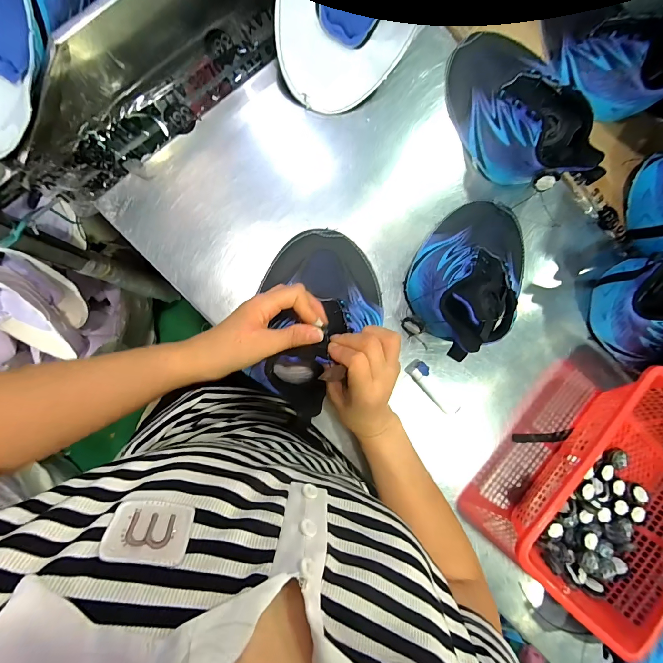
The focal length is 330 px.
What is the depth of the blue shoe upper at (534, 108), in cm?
41.6
